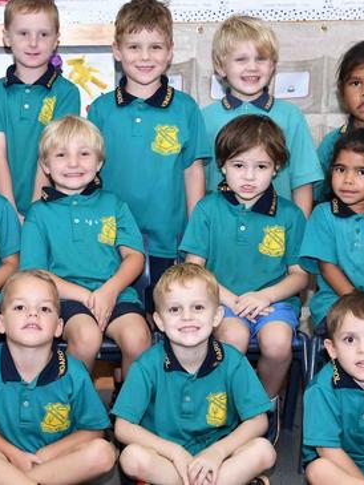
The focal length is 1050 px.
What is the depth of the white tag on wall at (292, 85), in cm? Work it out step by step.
Edges: (274, 84), (309, 84)
Physical size ≈ 13.2 cm
Size in pixels = 309 − 274 = 35 px
Distance = focal length × physical size ÷ size in pixels = 1050 × 13.2 ÷ 35 = 396.0 cm
